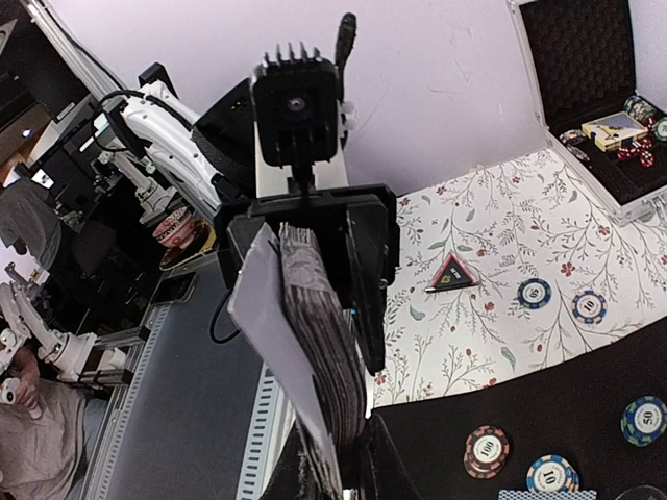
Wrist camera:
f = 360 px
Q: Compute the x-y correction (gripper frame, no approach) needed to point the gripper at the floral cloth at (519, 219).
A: The gripper should go 245 millimeters to the right and 60 millimeters down.
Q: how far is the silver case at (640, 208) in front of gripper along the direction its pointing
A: 240 millimeters or so.
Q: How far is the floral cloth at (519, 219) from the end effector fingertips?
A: About 425 millimeters straight-line.
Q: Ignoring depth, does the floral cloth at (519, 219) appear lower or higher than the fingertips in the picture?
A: In the picture, the floral cloth at (519, 219) appears higher than the fingertips.
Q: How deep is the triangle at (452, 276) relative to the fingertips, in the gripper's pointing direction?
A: That'd be 306 millimeters.
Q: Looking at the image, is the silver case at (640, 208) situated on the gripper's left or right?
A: Right.
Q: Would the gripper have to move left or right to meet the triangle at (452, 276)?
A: Easy: right.
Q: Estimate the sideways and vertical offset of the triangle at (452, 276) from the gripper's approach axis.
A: The in-plane displacement from the gripper axis to the triangle at (452, 276) amounts to 145 millimeters to the right and 125 millimeters down.
